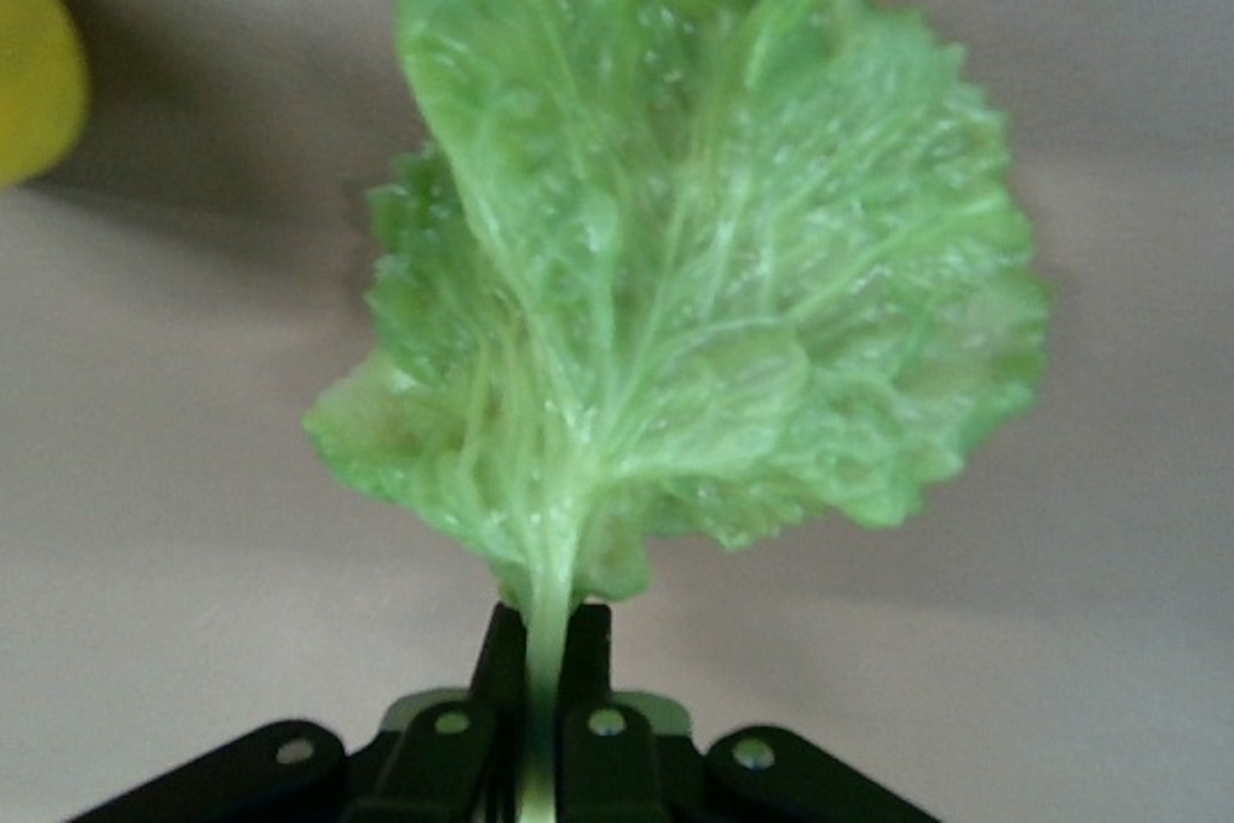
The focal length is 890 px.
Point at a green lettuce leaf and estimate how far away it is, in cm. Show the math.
Position in the image: (676, 332)
Opposite edges: (349, 487), (910, 14)
Apparent span = √((910 - 349)² + (487 - 14)²) = 734 px
True span ≈ 12.5 cm
Distance = focal length × true span / apparent span = 890 × 12.5 / 734 = 15.2 cm
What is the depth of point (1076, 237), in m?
0.152
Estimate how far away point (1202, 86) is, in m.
0.138
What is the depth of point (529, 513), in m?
0.144
